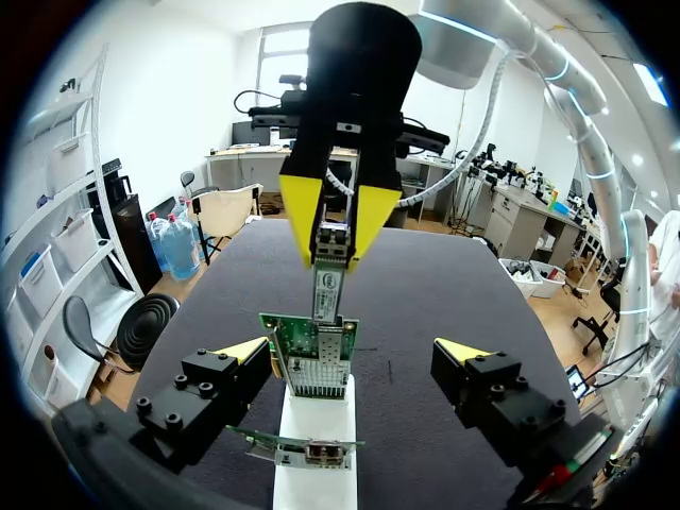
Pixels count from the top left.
Q1. Range to the spot at (513, 248)?
A1. about 61.5 inches

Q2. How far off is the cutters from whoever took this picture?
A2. I can't spot any cutters.

Q3. Give the pixel coordinates of an optical module.
A3. (327, 274)

